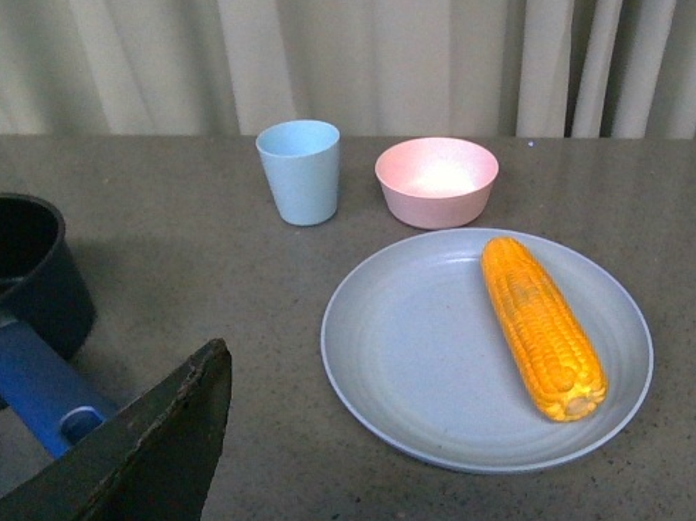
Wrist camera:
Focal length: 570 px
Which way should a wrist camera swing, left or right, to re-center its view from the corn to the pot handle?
left

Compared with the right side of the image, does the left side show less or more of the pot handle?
more

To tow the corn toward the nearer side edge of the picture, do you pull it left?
no

